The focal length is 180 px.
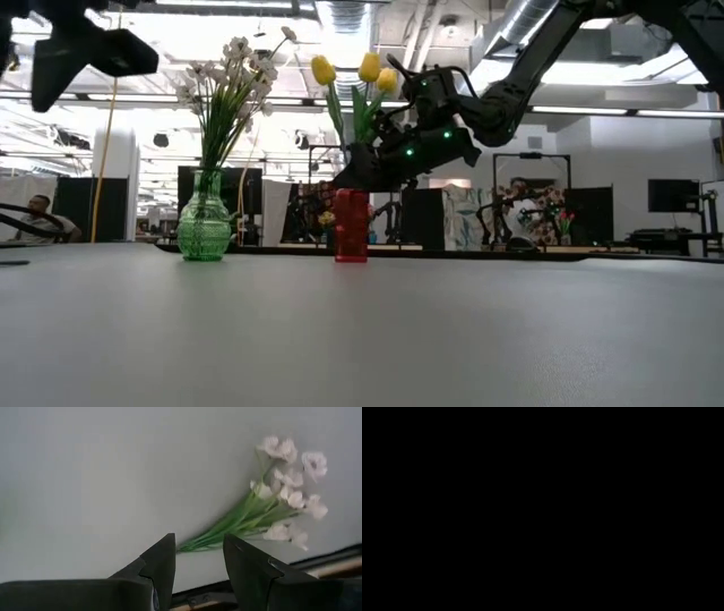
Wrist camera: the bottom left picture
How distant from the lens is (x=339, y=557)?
0.979 ft

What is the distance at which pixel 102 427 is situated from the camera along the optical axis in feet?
0.652

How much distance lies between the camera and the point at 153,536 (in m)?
0.250

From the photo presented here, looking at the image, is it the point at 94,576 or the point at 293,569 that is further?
the point at 94,576

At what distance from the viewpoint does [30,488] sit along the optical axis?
213 millimetres

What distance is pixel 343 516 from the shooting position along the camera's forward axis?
27.3 cm

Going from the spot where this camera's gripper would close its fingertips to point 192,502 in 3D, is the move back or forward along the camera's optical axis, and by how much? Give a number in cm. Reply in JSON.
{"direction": "forward", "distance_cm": 12.9}

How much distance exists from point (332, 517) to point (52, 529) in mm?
392

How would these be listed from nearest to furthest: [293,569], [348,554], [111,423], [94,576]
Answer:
[293,569]
[111,423]
[94,576]
[348,554]

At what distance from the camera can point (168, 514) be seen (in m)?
0.241

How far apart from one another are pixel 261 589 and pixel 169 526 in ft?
0.618

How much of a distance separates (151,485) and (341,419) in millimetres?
245

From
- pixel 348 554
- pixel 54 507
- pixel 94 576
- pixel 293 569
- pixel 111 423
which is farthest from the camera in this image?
pixel 348 554

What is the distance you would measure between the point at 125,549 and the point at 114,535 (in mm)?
25

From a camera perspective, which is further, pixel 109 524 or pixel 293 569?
pixel 109 524

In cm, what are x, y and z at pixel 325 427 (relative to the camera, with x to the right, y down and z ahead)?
(17.6, -10.3, 22.4)

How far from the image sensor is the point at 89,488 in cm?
22.0

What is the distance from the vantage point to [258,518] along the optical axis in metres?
0.233

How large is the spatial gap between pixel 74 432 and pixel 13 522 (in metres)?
0.138

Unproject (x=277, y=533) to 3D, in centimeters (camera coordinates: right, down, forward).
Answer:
(12.5, 3.0, 24.1)

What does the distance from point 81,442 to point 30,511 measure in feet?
0.359

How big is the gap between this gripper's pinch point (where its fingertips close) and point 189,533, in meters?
0.145

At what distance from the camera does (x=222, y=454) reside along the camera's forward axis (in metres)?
0.221

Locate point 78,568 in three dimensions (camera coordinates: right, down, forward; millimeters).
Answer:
(-147, 81, 256)

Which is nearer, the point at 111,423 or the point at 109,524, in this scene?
the point at 111,423

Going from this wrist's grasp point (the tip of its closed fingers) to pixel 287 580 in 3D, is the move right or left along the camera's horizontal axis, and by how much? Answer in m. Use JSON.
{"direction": "right", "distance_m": 0.022}

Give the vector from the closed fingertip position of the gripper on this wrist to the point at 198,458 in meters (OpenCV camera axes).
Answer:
(0.008, -0.082, 0.111)
